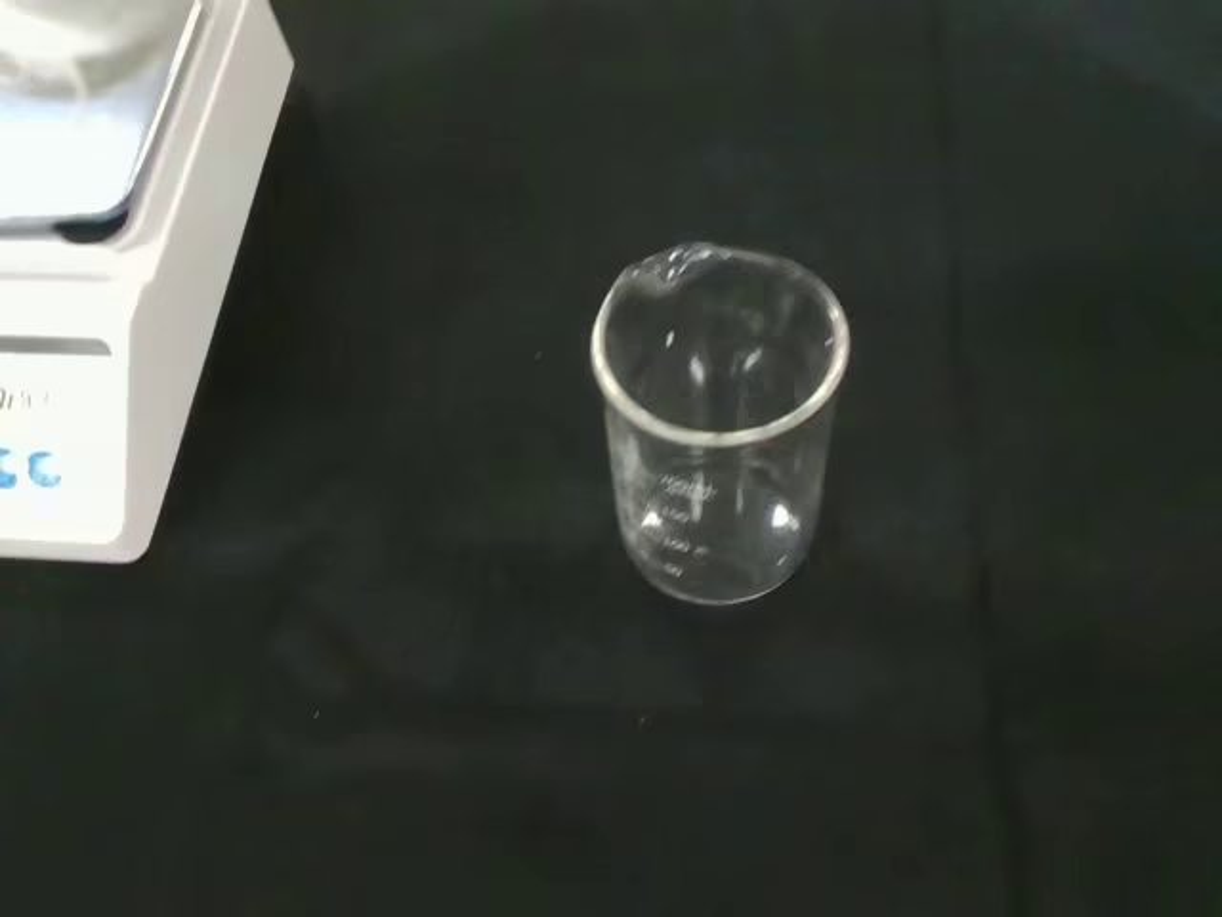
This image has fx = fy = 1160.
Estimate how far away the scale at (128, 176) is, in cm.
41.0
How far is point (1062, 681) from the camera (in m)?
0.359
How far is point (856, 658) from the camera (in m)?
0.366
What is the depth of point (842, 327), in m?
0.310
